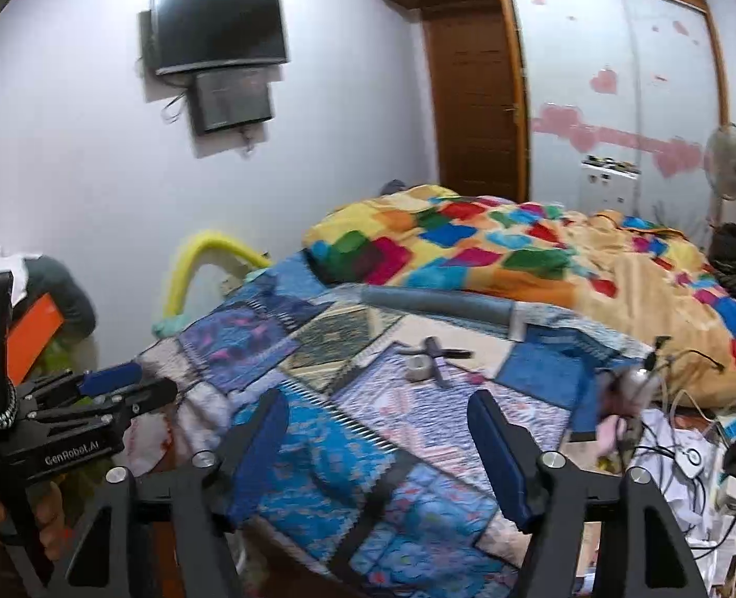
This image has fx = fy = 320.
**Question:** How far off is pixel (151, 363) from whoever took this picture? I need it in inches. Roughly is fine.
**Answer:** 22 in from the camera.

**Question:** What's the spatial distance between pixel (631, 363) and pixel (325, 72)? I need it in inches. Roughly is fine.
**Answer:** My estimate is 78 in.

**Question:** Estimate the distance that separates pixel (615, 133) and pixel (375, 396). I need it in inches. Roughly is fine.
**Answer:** roughly 83 in

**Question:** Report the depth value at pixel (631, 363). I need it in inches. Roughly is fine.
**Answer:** It's about 15 in away.

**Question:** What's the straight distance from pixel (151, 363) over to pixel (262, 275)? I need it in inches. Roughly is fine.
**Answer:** My estimate is 16 in.

